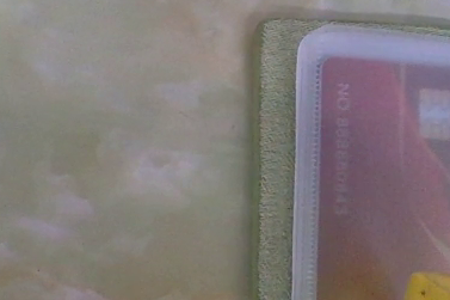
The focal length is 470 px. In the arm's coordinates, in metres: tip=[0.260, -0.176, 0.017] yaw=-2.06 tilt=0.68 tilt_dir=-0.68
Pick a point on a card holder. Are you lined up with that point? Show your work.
Card holder: at (271, 228)
Going straight down, the gripper lands at: (164, 262)
Offset right in the image: about 0.024 m
Offset up in the image: about 0.007 m
Image right, in the arm's axes = (cos(yaw), sin(yaw)) = (cos(-2.06), sin(-2.06)) = (-0.470, -0.883)
Image up, in the arm's axes = (-sin(yaw), cos(yaw)) = (0.883, -0.470)
Move = offset right * image right + offset up * image up = 0.024 * (-0.470, -0.883) + 0.007 * (0.883, -0.470) = (-0.005, -0.024) m
Goal = tip + move = (0.260, -0.176) + (-0.005, -0.024) = (0.255, -0.200) m
Distance to move = sqrt((-0.005)^2 + (-0.024)^2) = 0.025 m
Lined up (within 0.02 m)? 0.025 >= 0.02, so no
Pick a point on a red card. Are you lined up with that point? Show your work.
Red card: at (426, 193)
Going straight down, the gripper lands at: (164, 262)
Offset right in the image: about 0.060 m
Offset up in the image: about 0.016 m
Image right, in the arm's axes = (cos(yaw), sin(yaw)) = (cos(-2.06), sin(-2.06)) = (-0.470, -0.883)
Image up, in the arm's axes = (-sin(yaw), cos(yaw)) = (0.883, -0.470)
Move = offset right * image right + offset up * image up = 0.060 * (-0.470, -0.883) + 0.016 * (0.883, -0.470) = (-0.014, -0.060) m
Goal = tip + move = (0.260, -0.176) + (-0.014, -0.060) = (0.246, -0.236) m
Distance to move = sqrt((-0.014)^2 + (-0.060)^2) = 0.062 m
Lined up (within 0.02 m)? 0.062 >= 0.02, so no
